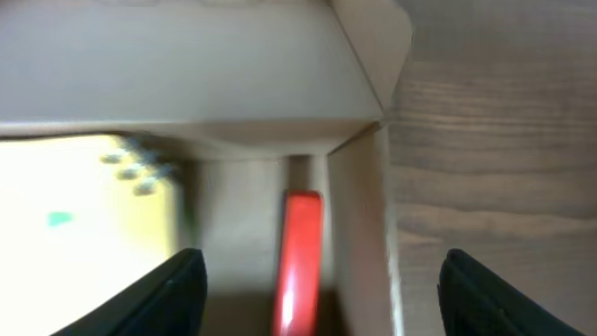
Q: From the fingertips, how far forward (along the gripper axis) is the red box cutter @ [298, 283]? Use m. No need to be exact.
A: 0.07 metres
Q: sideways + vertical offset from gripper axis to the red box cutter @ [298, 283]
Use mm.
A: 11 millimetres to the left, then 79 millimetres down
